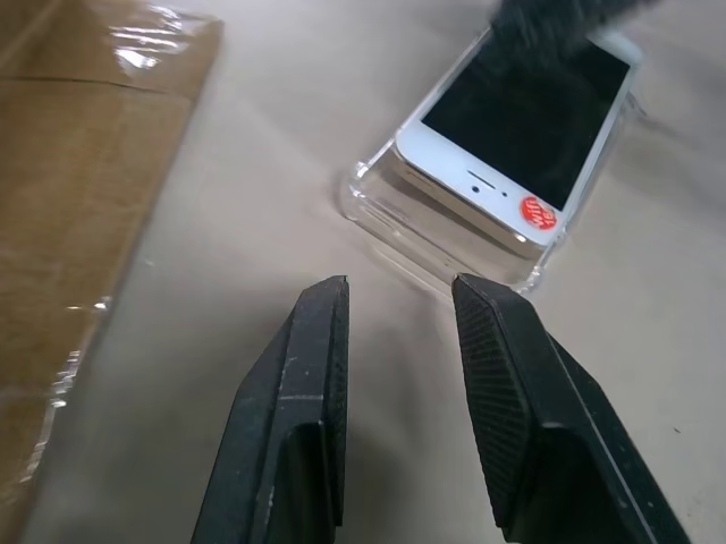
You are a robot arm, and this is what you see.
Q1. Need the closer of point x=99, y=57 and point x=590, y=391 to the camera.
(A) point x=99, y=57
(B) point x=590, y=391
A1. (B) point x=590, y=391

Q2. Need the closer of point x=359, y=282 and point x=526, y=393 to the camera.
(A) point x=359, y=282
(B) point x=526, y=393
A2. (B) point x=526, y=393

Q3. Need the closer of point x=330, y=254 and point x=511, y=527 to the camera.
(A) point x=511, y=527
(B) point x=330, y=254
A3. (A) point x=511, y=527

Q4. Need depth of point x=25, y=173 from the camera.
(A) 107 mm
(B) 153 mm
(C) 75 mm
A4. (A) 107 mm

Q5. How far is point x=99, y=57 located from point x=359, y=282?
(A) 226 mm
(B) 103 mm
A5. (B) 103 mm

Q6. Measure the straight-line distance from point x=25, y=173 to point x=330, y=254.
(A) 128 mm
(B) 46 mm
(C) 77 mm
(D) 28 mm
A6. (C) 77 mm

